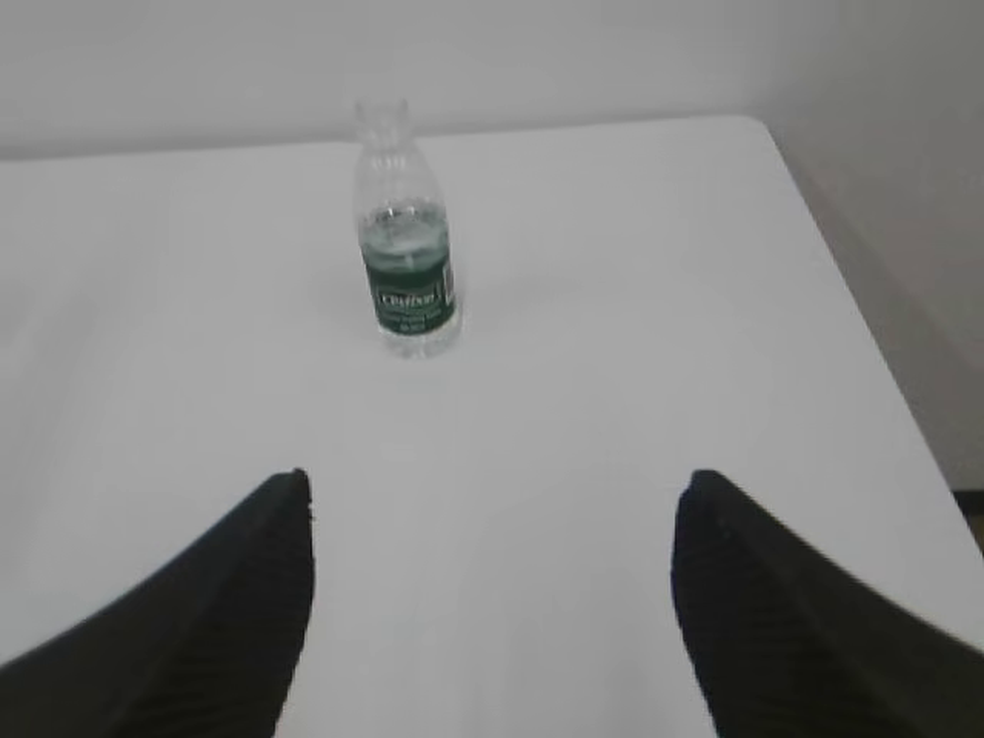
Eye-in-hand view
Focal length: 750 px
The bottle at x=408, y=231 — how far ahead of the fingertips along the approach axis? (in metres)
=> 0.342
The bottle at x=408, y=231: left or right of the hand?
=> left
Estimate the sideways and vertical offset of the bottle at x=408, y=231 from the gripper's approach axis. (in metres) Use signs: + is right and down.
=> -0.042, 0.054
